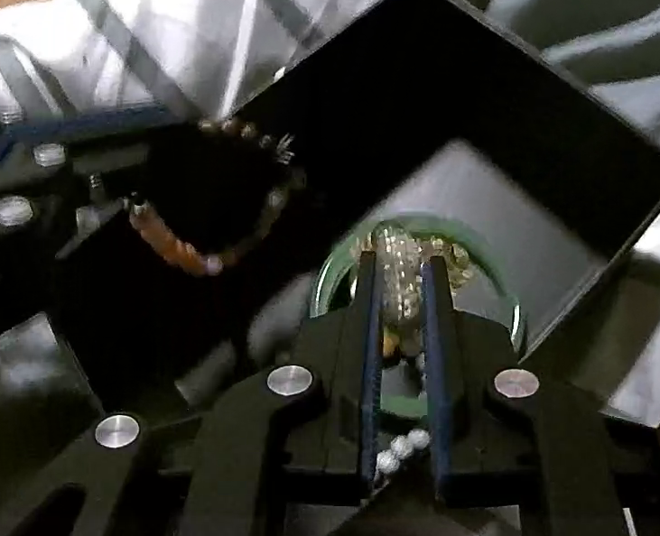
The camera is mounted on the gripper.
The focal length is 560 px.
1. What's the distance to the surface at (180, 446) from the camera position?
around 0.082 meters
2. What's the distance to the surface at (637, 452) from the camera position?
around 0.073 meters
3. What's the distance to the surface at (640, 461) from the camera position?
around 0.070 meters
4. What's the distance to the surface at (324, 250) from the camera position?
around 0.221 meters
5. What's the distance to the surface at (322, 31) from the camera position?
around 0.193 meters
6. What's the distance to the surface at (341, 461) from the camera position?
around 0.077 meters
